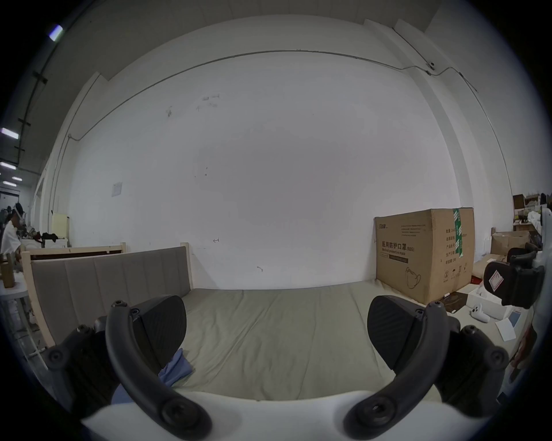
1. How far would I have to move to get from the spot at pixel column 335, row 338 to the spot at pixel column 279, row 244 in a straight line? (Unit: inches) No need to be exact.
31 inches
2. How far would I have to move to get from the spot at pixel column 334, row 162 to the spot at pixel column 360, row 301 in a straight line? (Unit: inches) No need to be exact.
41 inches
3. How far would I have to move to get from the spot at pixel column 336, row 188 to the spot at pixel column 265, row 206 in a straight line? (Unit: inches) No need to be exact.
22 inches
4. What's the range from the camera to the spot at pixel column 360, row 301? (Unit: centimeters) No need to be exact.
79 centimeters
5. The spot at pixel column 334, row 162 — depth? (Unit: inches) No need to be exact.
48 inches
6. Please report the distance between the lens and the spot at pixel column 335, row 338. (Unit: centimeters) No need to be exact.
50 centimeters
